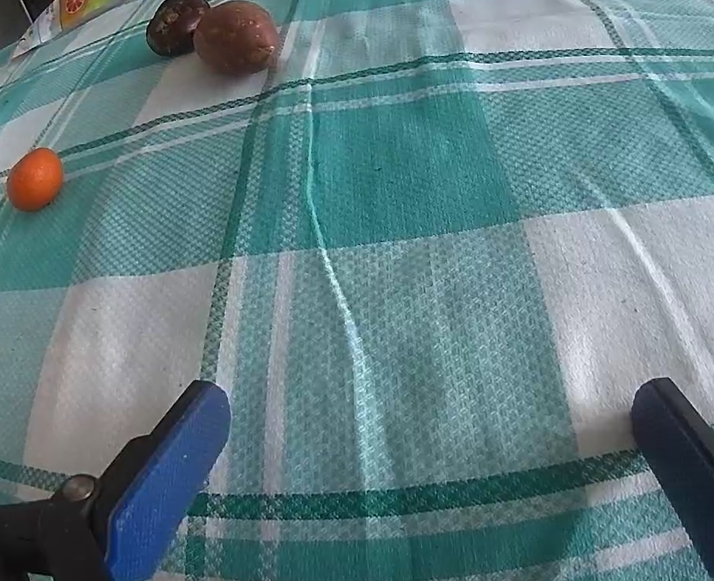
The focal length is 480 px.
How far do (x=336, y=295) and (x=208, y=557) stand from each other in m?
0.08

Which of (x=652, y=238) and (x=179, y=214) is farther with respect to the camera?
(x=179, y=214)

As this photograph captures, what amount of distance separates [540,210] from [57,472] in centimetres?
17.9

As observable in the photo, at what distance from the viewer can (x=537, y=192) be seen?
144 millimetres

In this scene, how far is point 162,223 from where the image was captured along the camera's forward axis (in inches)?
6.94

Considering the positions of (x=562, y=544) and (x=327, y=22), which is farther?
(x=327, y=22)

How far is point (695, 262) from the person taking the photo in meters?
0.12

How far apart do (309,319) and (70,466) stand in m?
0.10

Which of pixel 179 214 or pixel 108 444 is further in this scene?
pixel 179 214

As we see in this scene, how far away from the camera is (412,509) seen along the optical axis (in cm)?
10.2

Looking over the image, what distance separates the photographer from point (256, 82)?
0.22 meters

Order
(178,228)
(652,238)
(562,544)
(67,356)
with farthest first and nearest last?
(178,228) > (67,356) > (652,238) > (562,544)

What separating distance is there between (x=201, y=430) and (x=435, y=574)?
61 millimetres

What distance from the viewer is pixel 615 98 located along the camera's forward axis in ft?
0.53

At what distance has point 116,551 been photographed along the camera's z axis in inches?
2.44

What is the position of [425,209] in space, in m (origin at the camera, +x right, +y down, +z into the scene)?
(0.022, -0.026, 0.150)

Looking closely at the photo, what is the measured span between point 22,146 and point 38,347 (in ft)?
0.62

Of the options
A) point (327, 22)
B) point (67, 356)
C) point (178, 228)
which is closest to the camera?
point (67, 356)

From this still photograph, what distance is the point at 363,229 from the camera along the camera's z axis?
0.15 metres

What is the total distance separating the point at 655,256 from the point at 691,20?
0.18 m

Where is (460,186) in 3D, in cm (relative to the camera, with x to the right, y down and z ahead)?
(3.4, -3.4, 15.3)

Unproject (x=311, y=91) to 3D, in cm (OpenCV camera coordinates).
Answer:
(-2.2, -8.8, 20.0)

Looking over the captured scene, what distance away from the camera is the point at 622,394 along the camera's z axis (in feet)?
0.34
